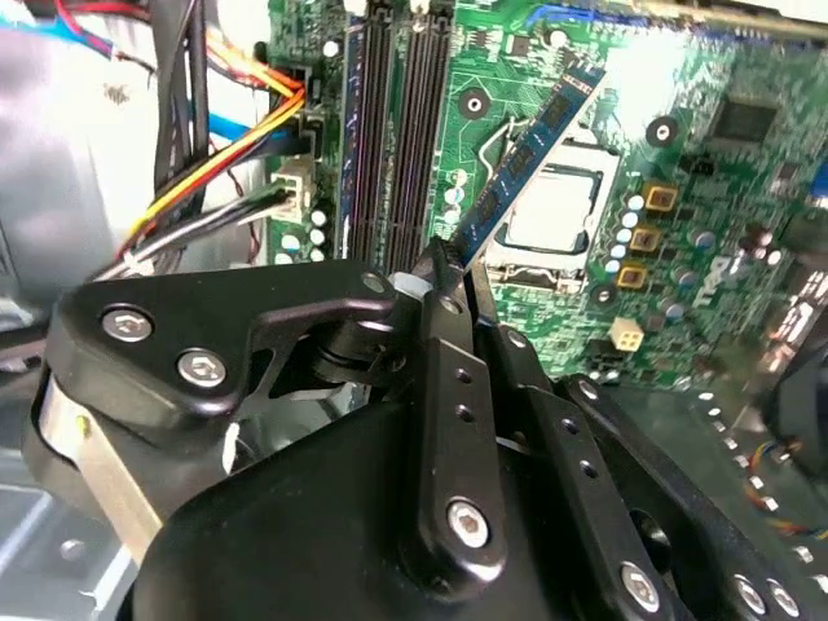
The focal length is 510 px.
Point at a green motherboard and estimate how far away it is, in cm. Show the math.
Location: (642, 258)
Opposite edges: (434, 167), (790, 222)
Apparent size = sqrt((790 - 434)^2 + (222 - 167)^2) = 360 px
Physical size: about 15.4 cm
Distance from the camera = focal length * physical size / apparent size = 510 * 15.4 / 360 = 21.8 cm
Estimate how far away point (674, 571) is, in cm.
9.1
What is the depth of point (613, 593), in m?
0.06
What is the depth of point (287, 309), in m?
0.09
